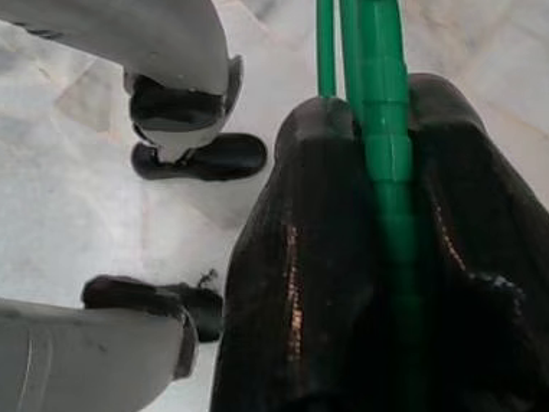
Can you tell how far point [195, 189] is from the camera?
Point [195, 189] sits about 72.8 cm away.
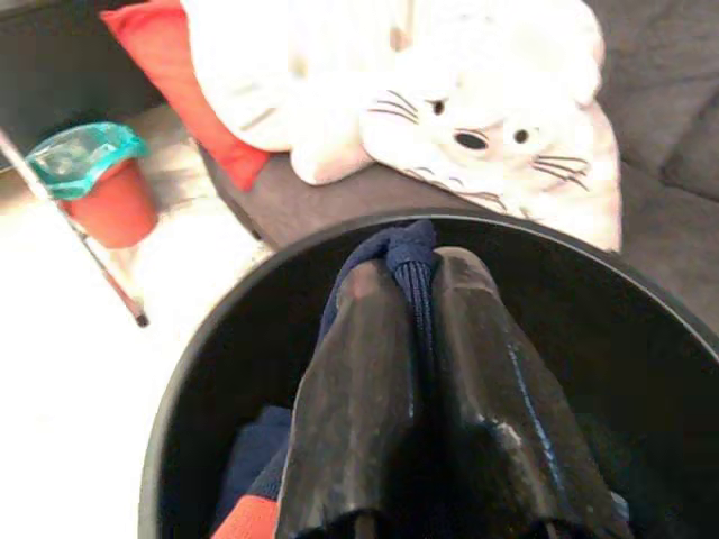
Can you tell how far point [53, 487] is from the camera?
Point [53, 487] sits about 90.3 cm away.
